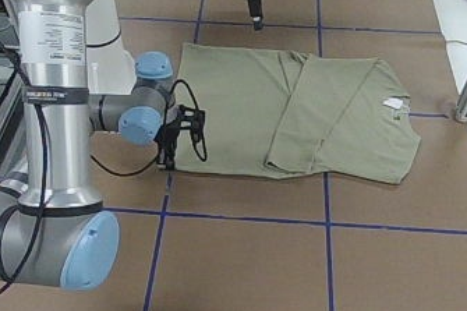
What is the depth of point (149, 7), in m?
1.77
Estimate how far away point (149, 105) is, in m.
1.02
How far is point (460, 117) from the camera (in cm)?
141.6
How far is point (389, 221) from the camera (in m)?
1.24
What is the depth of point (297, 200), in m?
1.27
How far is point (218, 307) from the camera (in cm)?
110.8
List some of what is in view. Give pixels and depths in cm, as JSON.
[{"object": "white shirt hang tag", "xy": [392, 102], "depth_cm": 147.3}]
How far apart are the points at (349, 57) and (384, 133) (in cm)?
34.5
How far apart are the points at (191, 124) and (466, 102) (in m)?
0.76
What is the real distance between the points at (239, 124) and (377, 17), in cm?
69.4
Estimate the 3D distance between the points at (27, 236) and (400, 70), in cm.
127.7
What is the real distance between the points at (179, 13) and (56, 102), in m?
1.21
